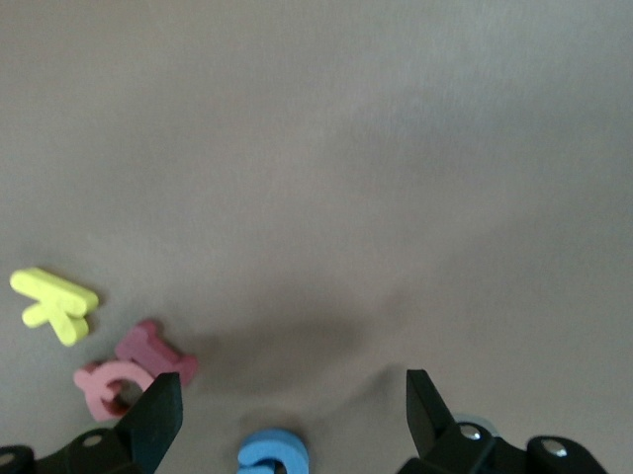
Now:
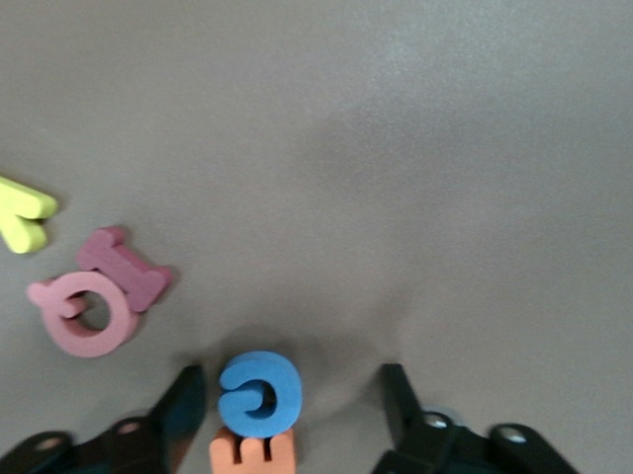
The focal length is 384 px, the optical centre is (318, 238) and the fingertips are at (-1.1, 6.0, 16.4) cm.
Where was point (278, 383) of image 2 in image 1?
[288, 461]
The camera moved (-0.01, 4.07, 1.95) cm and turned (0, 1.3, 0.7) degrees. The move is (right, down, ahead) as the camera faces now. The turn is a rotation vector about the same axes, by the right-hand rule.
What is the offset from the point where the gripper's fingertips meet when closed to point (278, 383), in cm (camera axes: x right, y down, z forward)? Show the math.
Same point in image 1: (288, 461)
Lens distortion: small
Corrected for the turn = (288, 461) rotated by (0, -1.3, -0.7) degrees = (282, 462)
Disparity in y = 462 − 383 = 79 px
Pixels from centre = 462 − 238 = 224 px
Depth = (focal length × move down − pixels from centre × move ahead) / disparity = (384 × 4.07 − 224 × 1.95) / 79 = (1562.88 − 436.8) / 79 = 1126.08 / 79 = 14.3 cm
Right of the camera = (x − centre x) × depth / focal length = (278 − 318) × 14.3 / 384 = -1.5 cm
Down from the camera = (y − centre y) × depth / focal length = (383 − 238) × 14.3 / 384 = 5.4 cm
Offset = (right, down, depth) − fingertips = (-1.5, 5.4, 14.3) − (-1.1, 6.0, 16.4) = (-0.4, -0.6, -2.1) cm
Would the fingertips close on that exact spot? yes
